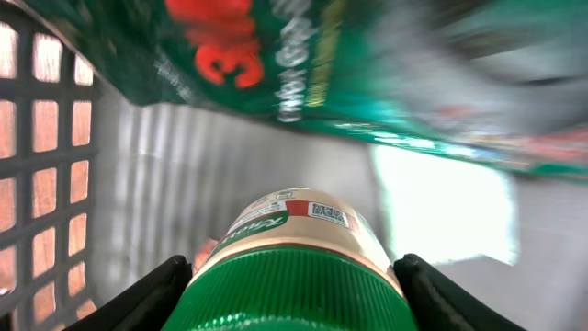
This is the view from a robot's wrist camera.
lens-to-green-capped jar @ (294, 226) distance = 8.2 centimeters
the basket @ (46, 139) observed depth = 14.6 centimeters
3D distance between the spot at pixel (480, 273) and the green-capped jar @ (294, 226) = 19.9 centimeters
